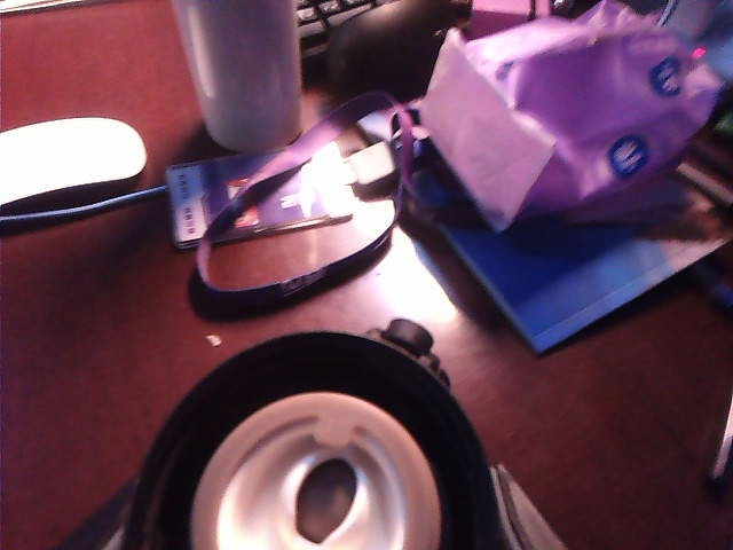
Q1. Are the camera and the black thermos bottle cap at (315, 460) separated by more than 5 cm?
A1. yes

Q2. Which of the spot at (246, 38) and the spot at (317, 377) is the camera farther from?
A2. the spot at (246, 38)

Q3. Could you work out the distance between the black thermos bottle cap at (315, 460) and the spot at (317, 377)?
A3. about 1.5 cm

